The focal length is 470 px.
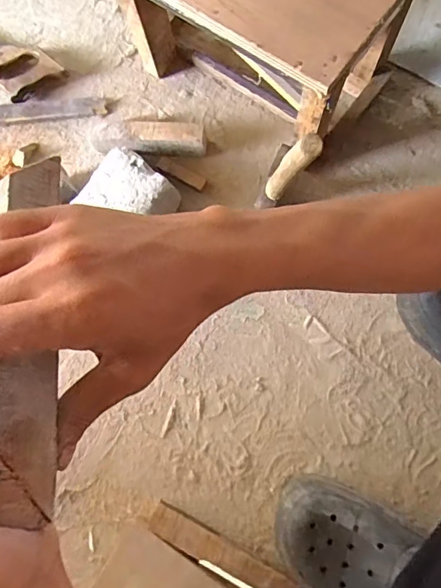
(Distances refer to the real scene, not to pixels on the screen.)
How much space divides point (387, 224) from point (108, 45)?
655 mm

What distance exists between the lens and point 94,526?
0.625 metres

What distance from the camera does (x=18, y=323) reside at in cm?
19.9

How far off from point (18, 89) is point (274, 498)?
0.686m

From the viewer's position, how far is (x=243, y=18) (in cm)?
49.7

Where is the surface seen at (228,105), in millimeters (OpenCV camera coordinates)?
(12, -300, 716)

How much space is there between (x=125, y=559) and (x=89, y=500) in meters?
0.083

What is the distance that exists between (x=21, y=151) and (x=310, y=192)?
44.2 centimetres

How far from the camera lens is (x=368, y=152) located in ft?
2.273

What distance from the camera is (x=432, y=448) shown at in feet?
2.036

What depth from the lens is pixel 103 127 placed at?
2.151 feet

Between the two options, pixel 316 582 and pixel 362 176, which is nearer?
pixel 316 582

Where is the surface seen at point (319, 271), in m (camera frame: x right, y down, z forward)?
(0.062, -0.015, 0.293)

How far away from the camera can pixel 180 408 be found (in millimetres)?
641

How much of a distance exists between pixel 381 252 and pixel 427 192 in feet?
0.219

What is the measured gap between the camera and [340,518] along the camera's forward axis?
54.7 cm

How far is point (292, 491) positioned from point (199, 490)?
0.122 m

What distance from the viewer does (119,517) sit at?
2.053ft

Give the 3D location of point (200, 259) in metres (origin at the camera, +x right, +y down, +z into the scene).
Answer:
(-0.010, -0.019, 0.243)

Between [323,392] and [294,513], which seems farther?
[323,392]

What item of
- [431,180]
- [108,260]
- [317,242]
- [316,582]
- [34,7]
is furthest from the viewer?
[34,7]

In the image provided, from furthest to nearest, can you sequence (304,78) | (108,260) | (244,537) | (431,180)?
(431,180)
(244,537)
(304,78)
(108,260)

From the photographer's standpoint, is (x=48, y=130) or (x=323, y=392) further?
(x=48, y=130)
